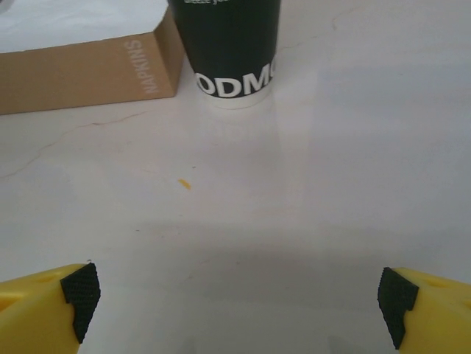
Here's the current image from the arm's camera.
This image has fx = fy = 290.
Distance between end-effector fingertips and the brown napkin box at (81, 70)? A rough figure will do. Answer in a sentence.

The separation between the fingertips and the brown napkin box at (81, 70) measures 22 centimeters.

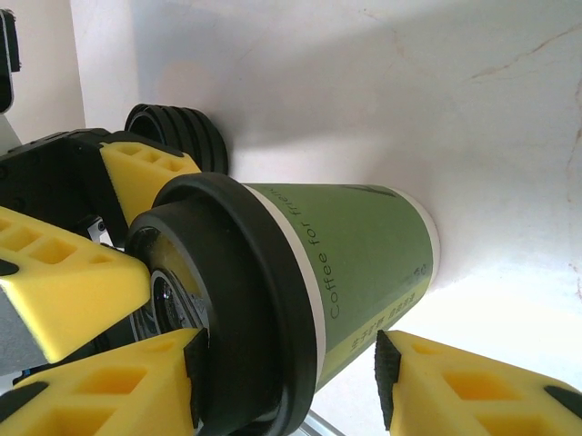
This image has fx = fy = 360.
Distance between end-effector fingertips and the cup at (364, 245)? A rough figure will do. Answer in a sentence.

The separation between the fingertips and the cup at (364, 245) measures 4 centimeters.

